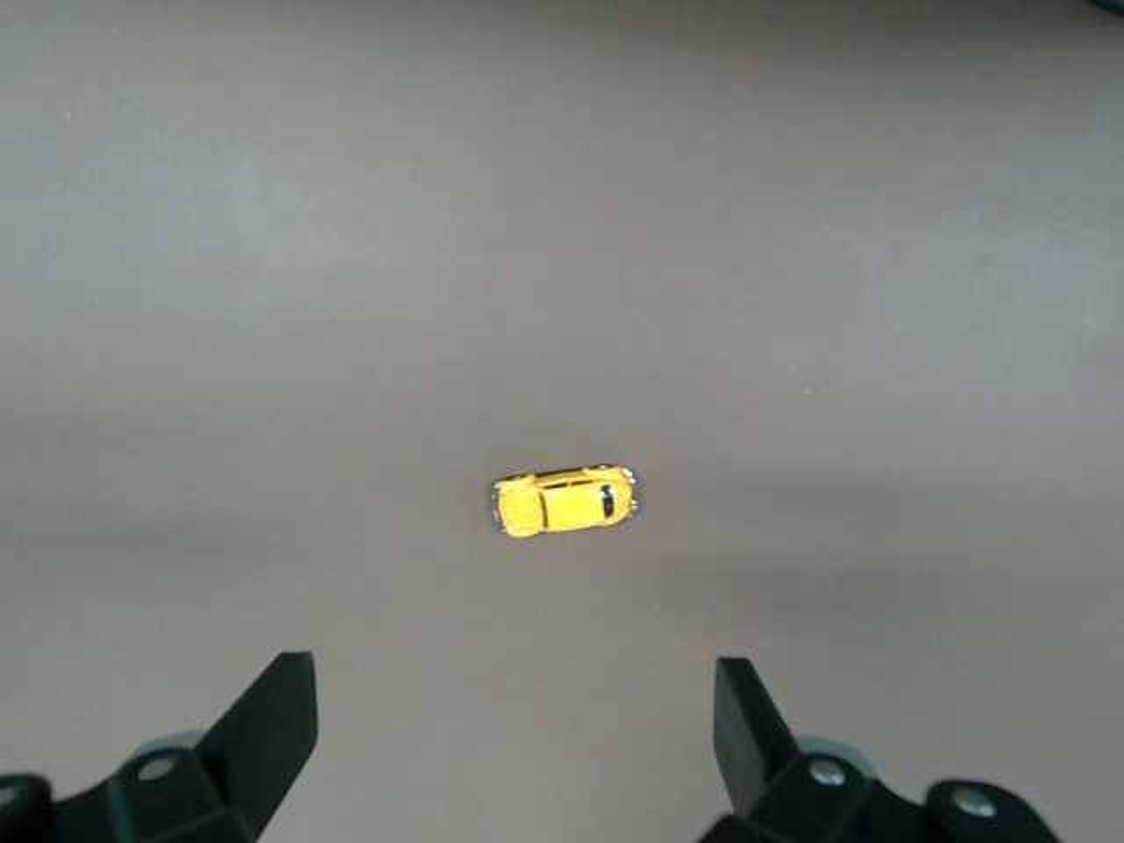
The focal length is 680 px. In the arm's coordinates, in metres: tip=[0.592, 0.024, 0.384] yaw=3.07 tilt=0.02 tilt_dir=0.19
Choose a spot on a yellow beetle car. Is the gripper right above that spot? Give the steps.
Yellow beetle car: pixel (575, 499)
Where the gripper would land: (558, 441)
Offset right in the picture: about 0.014 m
Offset up in the picture: about -0.039 m
Picture right, in the arm's axes = (cos(yaw), sin(yaw)) = (cos(3.07), sin(3.07)) = (-0.997, 0.072)
Picture up, in the arm's axes = (-sin(yaw), cos(yaw)) = (-0.072, -0.997)
Move = offset right * picture right + offset up * picture up = 0.014 * (-0.997, 0.072) + (-0.039) * (-0.072, -0.997) = (-0.011, 0.040) m
Goal = tip + move = (0.592, 0.024) + (-0.011, 0.040) = (0.581, 0.064) m
Distance to move = sqrt((-0.011)^2 + 0.040^2) = 0.041 m
Lined up (within 0.02 m)? 0.041 >= 0.02, so no
